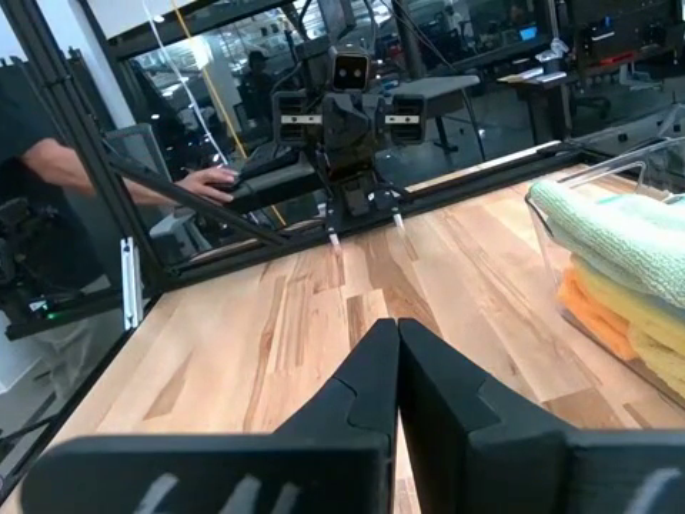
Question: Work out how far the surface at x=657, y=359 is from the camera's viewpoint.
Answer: 0.29 meters

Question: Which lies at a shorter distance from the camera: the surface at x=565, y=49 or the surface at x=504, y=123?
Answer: the surface at x=565, y=49

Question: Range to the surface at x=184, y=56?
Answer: 3.61 meters

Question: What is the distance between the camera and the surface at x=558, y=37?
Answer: 2.35 meters

